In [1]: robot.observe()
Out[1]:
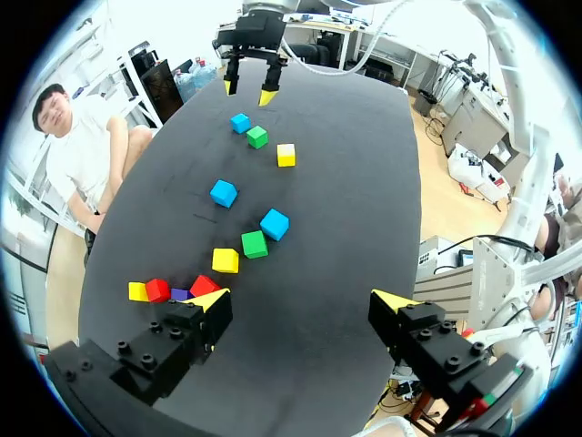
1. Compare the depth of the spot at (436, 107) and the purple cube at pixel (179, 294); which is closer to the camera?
Comparing the spot at (436, 107) with the purple cube at pixel (179, 294), the nearer to the camera is the purple cube at pixel (179, 294).
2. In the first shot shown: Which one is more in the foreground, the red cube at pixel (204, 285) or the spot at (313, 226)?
Looking at the red cube at pixel (204, 285) and the spot at (313, 226), what sits nearer the lens is the red cube at pixel (204, 285).
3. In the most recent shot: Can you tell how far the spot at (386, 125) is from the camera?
Measured from the camera, the spot at (386, 125) is 409 mm away.
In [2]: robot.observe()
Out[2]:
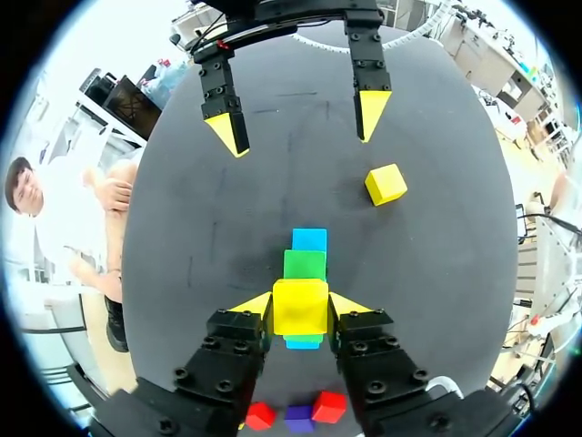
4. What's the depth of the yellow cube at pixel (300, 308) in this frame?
The z-distance from the camera to the yellow cube at pixel (300, 308) is 95 mm.
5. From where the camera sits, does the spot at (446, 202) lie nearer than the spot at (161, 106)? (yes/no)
Yes.
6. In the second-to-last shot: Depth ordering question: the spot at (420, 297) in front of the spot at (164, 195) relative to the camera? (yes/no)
No.
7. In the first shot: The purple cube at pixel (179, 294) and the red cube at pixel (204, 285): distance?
The vector from the purple cube at pixel (179, 294) to the red cube at pixel (204, 285) has a length of 45 mm.
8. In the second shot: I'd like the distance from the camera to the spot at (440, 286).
The z-distance from the camera to the spot at (440, 286) is 167 mm.
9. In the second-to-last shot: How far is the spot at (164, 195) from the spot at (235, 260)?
The straight-line distance between the spot at (164, 195) and the spot at (235, 260) is 219 mm.
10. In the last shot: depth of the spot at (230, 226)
The range from the camera to the spot at (230, 226) is 211 mm.
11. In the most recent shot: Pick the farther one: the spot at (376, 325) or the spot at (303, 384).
Between the spot at (376, 325) and the spot at (303, 384), the object deeper in the scene is the spot at (303, 384).
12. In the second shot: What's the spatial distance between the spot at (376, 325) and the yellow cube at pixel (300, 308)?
The direct distance between the spot at (376, 325) and the yellow cube at pixel (300, 308) works out to 43 mm.
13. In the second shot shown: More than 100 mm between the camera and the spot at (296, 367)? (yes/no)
Yes.
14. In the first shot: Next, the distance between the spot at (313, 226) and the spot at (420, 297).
The actual distance between the spot at (313, 226) and the spot at (420, 297) is close to 563 mm.
